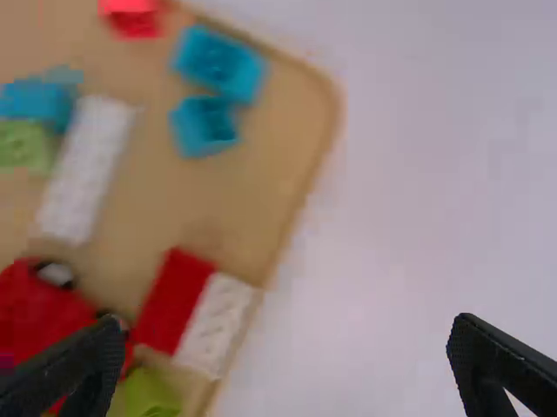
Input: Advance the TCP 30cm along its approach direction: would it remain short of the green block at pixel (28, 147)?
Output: no
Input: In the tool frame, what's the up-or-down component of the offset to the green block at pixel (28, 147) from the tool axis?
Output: up by 1.7cm
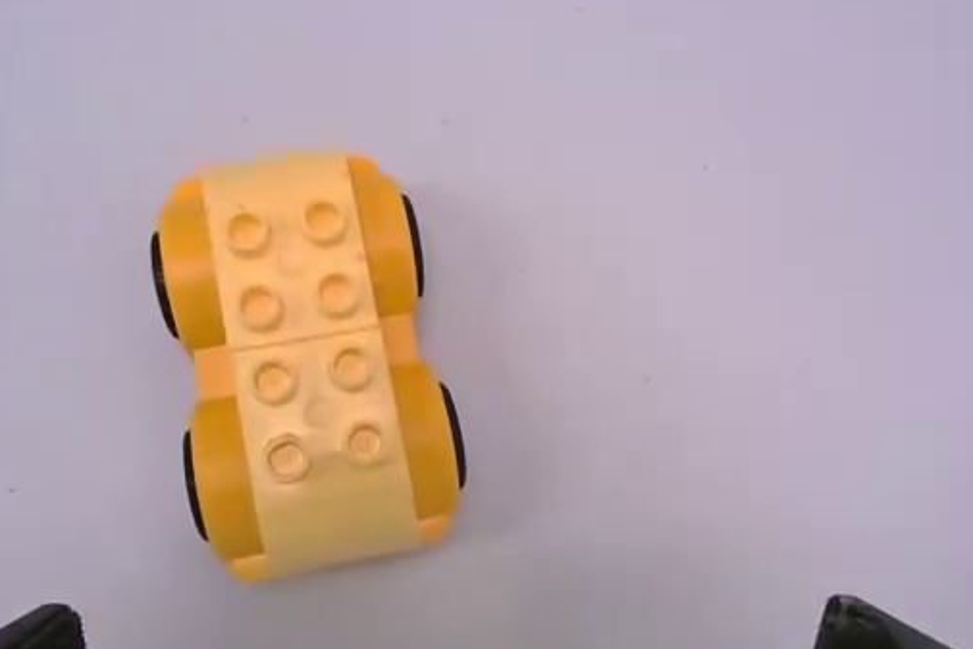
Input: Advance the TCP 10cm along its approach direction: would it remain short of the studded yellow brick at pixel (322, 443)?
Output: no
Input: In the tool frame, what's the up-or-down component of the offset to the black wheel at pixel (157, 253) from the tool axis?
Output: up by 2.2cm
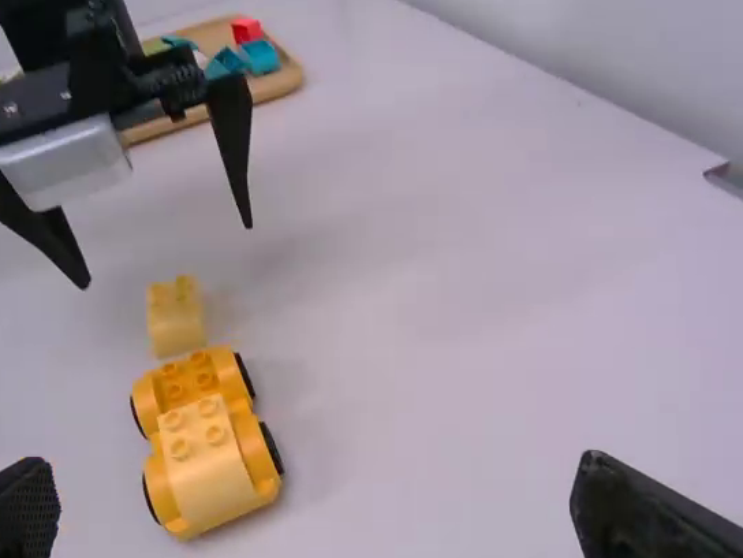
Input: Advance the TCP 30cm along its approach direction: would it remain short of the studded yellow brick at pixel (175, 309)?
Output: no
